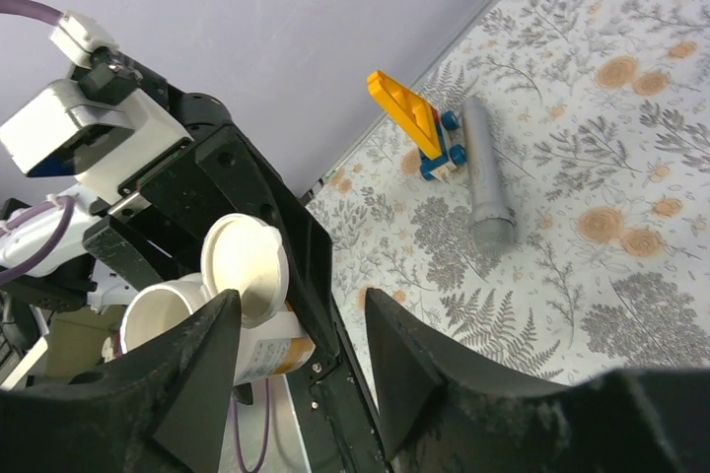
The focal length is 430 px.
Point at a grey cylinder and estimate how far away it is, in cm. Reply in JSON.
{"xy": [490, 221], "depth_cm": 47.6}
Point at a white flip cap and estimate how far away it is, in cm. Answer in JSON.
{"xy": [244, 255], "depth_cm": 16.3}
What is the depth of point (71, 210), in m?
0.37
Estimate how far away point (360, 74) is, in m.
0.76
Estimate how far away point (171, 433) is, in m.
0.07
